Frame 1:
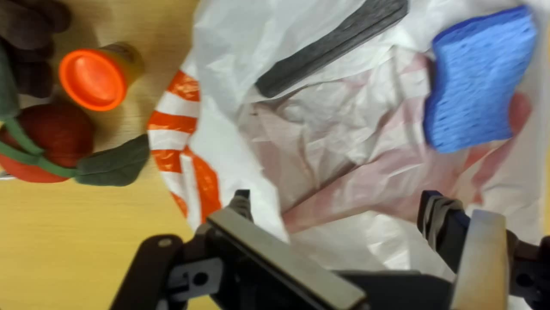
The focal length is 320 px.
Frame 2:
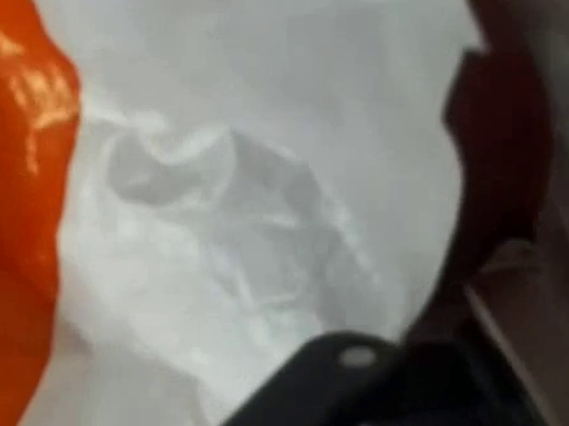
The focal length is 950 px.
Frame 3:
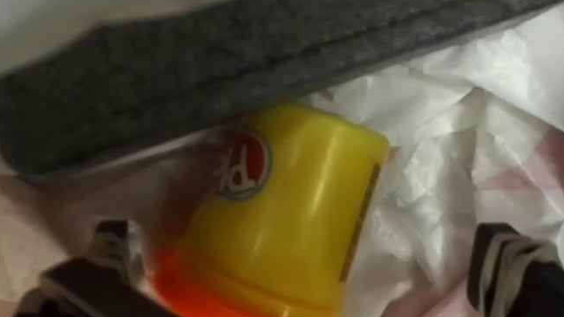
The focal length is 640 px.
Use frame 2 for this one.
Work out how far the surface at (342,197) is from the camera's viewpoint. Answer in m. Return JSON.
{"value_m": 0.119}
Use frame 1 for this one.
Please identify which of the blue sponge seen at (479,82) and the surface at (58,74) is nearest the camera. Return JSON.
{"value": "blue sponge seen at (479,82)"}
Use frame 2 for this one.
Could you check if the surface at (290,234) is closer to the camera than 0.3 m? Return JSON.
{"value": true}
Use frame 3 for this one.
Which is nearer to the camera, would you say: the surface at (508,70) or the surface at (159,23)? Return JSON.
{"value": "surface at (159,23)"}
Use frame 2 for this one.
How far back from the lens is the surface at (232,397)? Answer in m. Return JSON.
{"value_m": 0.139}
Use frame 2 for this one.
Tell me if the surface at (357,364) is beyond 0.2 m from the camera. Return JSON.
{"value": false}
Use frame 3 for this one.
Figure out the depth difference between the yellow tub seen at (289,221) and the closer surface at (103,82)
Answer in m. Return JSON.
{"value_m": 0.025}
